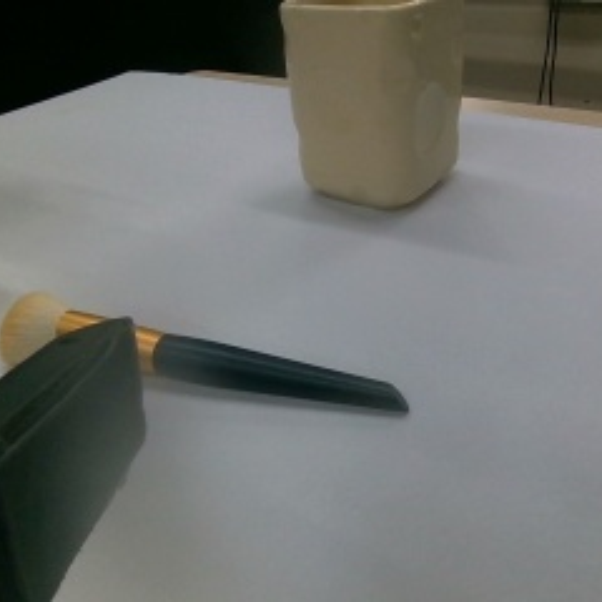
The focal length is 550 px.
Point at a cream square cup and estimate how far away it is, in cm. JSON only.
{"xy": [372, 48], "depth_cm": 26.2}
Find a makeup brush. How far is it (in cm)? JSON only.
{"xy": [191, 359], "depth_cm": 20.8}
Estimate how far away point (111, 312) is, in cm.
25.9
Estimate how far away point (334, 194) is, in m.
0.330
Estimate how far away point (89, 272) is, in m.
0.290
